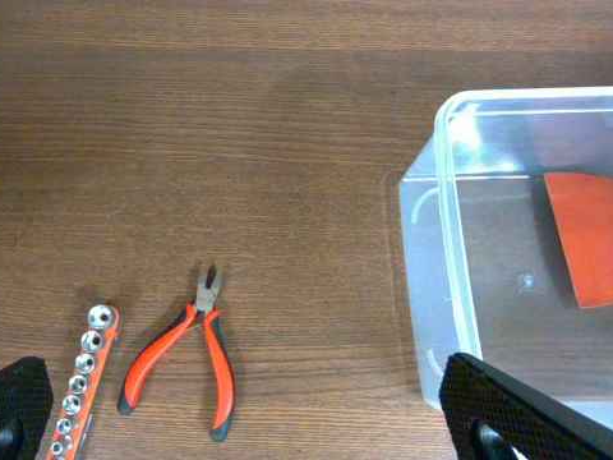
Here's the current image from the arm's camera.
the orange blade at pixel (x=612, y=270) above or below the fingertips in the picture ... above
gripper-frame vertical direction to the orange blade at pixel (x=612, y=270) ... down
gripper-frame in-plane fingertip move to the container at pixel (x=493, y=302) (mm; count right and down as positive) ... [173, 101]
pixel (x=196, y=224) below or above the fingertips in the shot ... above
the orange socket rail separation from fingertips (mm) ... 218
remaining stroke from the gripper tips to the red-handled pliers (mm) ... 160
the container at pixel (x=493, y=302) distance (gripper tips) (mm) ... 261
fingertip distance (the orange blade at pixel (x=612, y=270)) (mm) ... 313
